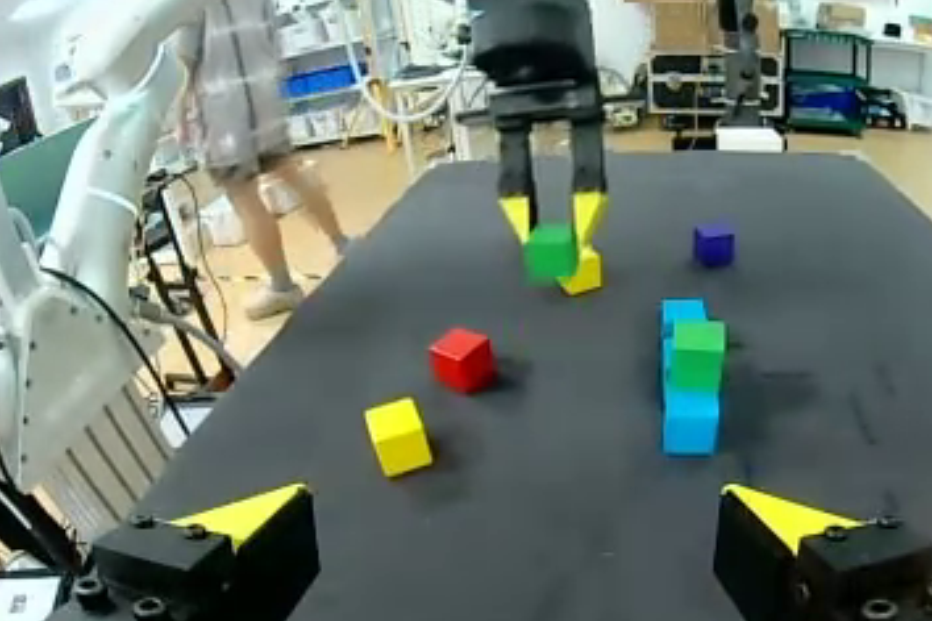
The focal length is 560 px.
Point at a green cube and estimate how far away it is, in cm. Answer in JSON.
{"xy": [696, 343], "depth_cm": 29.9}
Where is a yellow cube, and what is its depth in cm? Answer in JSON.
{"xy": [393, 424], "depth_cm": 30.8}
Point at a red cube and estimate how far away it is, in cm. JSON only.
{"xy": [462, 359], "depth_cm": 36.3}
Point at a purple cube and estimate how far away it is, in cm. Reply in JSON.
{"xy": [714, 240], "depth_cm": 48.2}
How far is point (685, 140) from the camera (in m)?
3.424
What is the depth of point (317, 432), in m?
0.353
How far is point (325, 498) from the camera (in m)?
0.300
